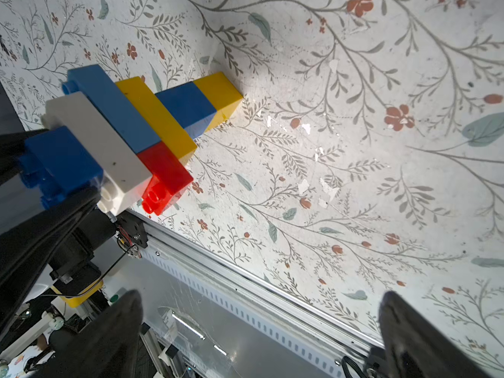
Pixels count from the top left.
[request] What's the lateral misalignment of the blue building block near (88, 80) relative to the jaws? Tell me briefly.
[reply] About 9.4 cm left.
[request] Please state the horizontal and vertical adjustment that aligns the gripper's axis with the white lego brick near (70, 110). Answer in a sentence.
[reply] To line the gripper up with the white lego brick near (70, 110) in its own frame, it should move 9.4 cm left and 5.3 cm up.
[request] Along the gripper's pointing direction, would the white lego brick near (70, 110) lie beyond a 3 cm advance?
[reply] Yes.
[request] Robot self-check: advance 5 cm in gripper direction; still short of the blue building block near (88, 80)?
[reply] Yes.
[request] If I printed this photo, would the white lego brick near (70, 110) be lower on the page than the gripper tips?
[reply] No.
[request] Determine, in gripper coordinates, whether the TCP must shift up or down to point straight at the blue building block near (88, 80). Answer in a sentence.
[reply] To aim directly at the blue building block near (88, 80), the end effector must shift, in its own frame, up.
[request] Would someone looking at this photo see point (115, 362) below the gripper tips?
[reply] Yes.
